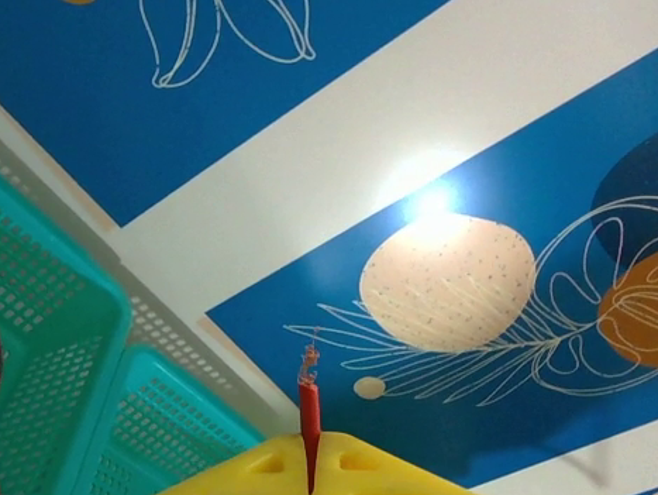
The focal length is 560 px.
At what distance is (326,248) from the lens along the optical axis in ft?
1.77

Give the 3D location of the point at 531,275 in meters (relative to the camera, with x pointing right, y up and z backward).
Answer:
(0.200, -0.028, -0.556)

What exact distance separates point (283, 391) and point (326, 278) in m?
0.17

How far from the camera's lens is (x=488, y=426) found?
66.6 centimetres

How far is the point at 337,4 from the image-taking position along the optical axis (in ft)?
1.40

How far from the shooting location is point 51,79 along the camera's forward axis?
45.3cm

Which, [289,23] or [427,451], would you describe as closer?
[289,23]

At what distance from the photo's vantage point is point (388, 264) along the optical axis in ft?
1.80

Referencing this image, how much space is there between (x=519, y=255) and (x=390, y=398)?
22.3 cm

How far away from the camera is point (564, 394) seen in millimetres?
638

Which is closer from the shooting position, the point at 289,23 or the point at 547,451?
the point at 289,23

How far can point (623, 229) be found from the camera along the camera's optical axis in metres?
0.53

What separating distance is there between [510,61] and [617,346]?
339mm

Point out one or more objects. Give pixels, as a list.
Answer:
- red cable (309,415)

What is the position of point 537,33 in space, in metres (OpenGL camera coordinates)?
(0.162, 0.167, -0.440)

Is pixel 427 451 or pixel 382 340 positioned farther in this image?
pixel 427 451

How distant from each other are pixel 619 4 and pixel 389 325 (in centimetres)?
34.6

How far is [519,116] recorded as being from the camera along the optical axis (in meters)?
0.47
